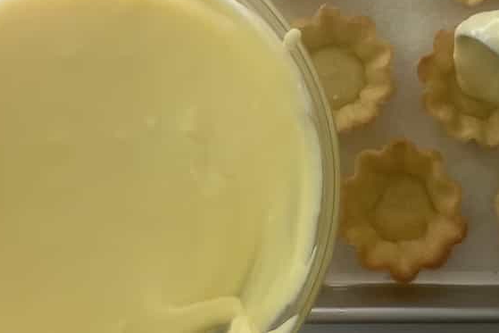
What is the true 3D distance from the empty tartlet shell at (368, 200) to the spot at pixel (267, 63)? 12.5 cm
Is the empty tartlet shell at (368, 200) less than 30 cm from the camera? No
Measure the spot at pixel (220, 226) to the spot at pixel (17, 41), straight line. 11.6 cm
